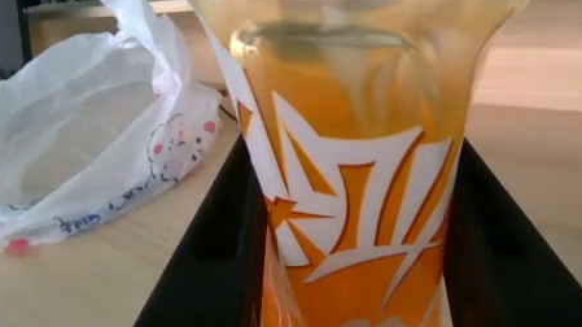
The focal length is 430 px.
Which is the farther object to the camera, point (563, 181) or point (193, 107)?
point (193, 107)

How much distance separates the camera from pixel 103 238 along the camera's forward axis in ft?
1.49

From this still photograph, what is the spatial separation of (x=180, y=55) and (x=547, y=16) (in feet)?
1.34

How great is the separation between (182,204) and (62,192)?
0.12m

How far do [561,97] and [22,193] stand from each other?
0.64 m

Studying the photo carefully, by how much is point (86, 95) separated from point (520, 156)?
1.741ft

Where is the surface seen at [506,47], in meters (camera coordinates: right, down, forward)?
(0.253, -0.136, 0.474)

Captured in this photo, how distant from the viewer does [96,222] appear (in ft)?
1.46

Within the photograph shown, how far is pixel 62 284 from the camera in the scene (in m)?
0.40

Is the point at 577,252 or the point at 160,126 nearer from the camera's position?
the point at 577,252

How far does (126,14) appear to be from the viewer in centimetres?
46.4

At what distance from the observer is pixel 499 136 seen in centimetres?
45.4

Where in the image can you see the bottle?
[358,108]

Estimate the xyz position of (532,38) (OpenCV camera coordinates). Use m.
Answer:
(0.273, -0.141, 0.453)

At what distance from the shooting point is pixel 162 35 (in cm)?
46.8

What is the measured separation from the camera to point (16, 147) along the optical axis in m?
0.54

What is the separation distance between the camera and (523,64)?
47.0 cm

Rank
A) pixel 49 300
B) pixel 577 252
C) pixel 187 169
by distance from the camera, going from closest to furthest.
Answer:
pixel 577 252 → pixel 49 300 → pixel 187 169
